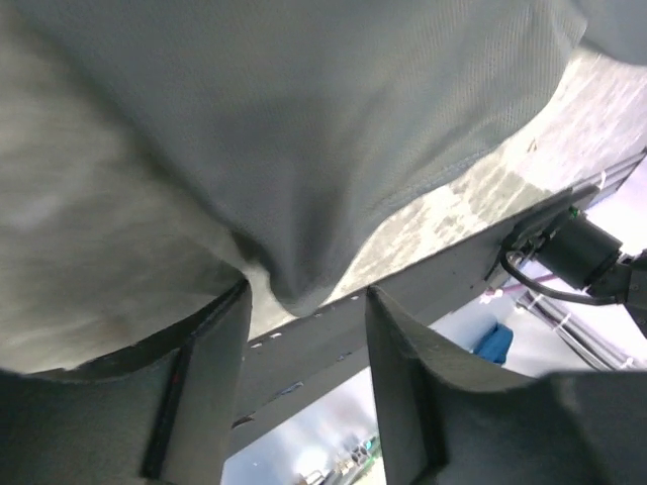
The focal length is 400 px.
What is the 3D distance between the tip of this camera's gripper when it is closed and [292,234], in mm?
26

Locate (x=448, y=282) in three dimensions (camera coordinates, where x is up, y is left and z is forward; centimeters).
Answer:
(-3.1, -10.3, 32.3)

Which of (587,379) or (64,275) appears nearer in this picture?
(587,379)

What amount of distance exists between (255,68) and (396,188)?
0.277 feet

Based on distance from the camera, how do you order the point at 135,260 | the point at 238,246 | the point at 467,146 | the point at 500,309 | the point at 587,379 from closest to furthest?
the point at 587,379 < the point at 135,260 < the point at 238,246 < the point at 467,146 < the point at 500,309

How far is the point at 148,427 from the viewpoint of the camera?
0.063 metres

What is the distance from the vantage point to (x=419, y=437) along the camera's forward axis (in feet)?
0.202

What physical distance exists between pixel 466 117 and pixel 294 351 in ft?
0.470

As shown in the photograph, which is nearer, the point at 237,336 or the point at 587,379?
the point at 587,379

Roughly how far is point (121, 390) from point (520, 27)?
15.0cm

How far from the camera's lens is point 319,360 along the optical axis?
247mm

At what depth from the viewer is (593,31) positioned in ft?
0.639

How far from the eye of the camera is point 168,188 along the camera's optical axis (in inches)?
3.95

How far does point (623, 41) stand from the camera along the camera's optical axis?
22.9 cm

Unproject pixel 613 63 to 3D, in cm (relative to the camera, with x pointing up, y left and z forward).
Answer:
(11.3, -18.0, 24.2)

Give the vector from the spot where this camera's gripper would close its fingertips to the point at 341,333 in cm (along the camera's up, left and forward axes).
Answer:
(-3.7, -1.8, 9.3)

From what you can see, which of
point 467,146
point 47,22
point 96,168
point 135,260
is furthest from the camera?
point 467,146

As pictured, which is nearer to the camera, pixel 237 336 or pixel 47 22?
pixel 47 22

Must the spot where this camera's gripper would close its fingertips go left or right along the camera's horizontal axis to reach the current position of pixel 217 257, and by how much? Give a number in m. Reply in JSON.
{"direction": "left", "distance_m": 0.028}

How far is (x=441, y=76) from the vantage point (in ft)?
0.440

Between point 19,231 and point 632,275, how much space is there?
1.391 ft

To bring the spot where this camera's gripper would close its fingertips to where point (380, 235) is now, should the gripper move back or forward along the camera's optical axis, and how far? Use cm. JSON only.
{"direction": "forward", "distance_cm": 4.6}

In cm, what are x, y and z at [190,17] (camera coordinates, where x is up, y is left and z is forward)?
(4.5, 2.6, 7.7)

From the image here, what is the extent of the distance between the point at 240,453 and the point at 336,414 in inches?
5.26

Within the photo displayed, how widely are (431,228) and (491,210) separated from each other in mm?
77

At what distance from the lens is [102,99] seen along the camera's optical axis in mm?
77

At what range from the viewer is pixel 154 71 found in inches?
3.12
